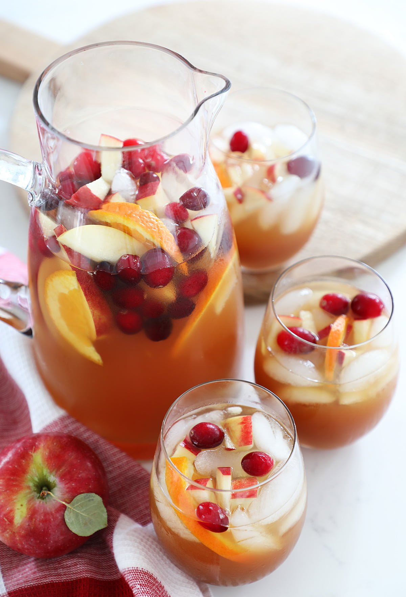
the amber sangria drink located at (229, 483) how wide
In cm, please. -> Approximately 8.7 centimeters.
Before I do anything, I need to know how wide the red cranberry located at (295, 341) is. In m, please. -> Roughly 0.017 meters.
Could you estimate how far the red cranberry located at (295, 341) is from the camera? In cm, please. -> Depth: 62.2 centimeters.
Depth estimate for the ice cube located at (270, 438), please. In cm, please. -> It's roughly 59.8 centimeters from the lens.
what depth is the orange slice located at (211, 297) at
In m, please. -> The camera is 0.610 meters from the orange slice located at (211, 297).
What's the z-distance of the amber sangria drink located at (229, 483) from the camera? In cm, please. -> 57.3 centimeters from the camera.
